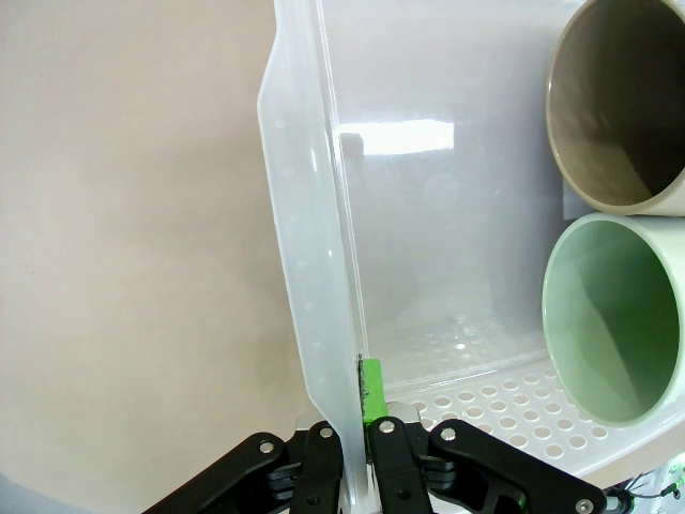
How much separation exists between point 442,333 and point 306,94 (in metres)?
0.155

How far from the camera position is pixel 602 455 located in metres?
0.136

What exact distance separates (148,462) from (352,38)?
0.956 ft

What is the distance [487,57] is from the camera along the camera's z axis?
0.163 m

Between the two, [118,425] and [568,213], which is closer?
[568,213]

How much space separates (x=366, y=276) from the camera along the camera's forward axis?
0.190m

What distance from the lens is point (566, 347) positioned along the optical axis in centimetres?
16.5

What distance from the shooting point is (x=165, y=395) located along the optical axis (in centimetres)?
20.8

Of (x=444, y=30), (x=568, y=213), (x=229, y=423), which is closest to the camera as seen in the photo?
(x=444, y=30)

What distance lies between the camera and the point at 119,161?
172mm

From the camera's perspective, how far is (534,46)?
161mm

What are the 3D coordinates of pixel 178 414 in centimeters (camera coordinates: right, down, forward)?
(-10.1, 9.4, 21.2)

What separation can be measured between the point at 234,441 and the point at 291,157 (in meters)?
0.197

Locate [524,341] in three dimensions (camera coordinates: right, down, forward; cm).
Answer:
(10.7, 4.6, 20.7)

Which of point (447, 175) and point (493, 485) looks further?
point (447, 175)

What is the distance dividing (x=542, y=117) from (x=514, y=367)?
143mm

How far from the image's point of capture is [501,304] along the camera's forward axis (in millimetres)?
199

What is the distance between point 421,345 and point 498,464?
124mm

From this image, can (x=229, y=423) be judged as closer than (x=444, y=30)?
No

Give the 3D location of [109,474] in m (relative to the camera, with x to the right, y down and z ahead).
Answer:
(-0.182, 0.167, 0.233)

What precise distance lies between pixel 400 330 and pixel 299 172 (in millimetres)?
134

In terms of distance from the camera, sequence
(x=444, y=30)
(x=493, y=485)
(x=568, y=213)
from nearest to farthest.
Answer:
(x=493, y=485), (x=444, y=30), (x=568, y=213)

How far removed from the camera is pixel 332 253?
90mm
